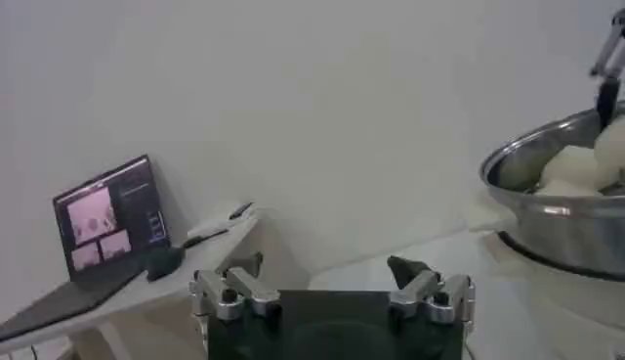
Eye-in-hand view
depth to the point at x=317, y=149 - 75.1 centimetres
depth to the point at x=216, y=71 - 74.8 centimetres
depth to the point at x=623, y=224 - 22.7 centimetres
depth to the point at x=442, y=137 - 68.5 centimetres
